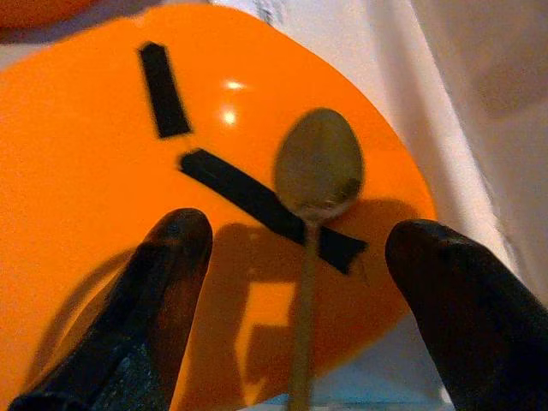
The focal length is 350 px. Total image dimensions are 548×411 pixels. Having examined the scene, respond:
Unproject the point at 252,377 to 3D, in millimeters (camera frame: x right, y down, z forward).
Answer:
(-7, 55, 109)

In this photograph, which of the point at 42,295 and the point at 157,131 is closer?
the point at 42,295

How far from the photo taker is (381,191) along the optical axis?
14.6 cm

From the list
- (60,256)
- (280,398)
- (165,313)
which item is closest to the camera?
(165,313)

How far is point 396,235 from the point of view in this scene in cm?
9.9

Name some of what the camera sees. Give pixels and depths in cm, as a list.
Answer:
- orange plate (86,189): 14.9 cm
- metal spoon (314,201): 14.0 cm

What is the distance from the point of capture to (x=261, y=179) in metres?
0.156

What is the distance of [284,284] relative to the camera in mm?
128

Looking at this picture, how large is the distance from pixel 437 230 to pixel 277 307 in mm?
62

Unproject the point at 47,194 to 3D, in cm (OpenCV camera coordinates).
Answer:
(-9.5, -0.3, 14.4)

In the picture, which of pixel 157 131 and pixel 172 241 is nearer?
pixel 172 241

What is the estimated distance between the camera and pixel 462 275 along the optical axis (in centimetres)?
7.0

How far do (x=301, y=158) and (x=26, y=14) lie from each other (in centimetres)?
17.9

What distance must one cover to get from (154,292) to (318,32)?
21.3cm

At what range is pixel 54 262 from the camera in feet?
0.427

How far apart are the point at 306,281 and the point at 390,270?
1.28 inches

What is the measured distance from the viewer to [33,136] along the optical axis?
157 millimetres

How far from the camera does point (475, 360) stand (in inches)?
2.63
